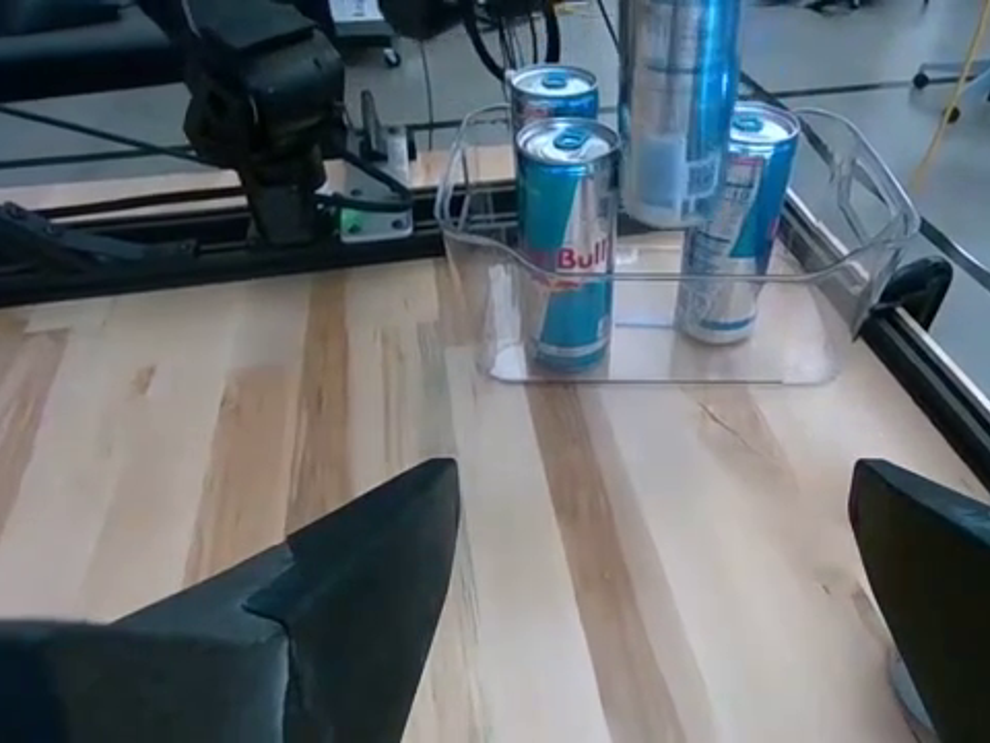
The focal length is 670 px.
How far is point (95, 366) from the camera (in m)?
0.41
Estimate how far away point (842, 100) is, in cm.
298.3
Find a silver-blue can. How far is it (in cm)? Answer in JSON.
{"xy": [566, 145], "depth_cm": 33.2}
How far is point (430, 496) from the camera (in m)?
0.09
